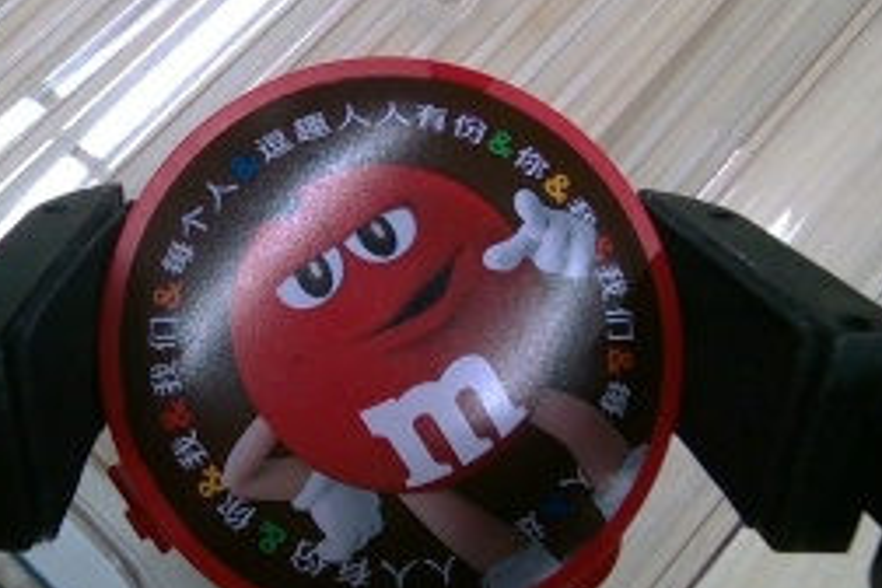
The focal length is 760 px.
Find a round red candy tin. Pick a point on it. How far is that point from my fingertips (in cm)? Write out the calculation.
Where the fingertips would meet: pixel (397, 255), depth ~ 11.2 cm
Round red candy tin: pixel (393, 309), depth ~ 7.1 cm
Forward = object depth - fingertip depth = 7.1 - 11.2 = -4.1 cm
Right of the fingertips ~ -0.4 cm
Down from the fingertips ~ 0.4 cm
Distance = sqrt(forward**2 + right**2 + down**2) = sqrt((-4.1)**2 + (-0.4)**2 + 0.4**2) = 4.1 cm
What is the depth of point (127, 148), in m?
0.168
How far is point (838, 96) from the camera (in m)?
0.176
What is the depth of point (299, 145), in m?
0.074
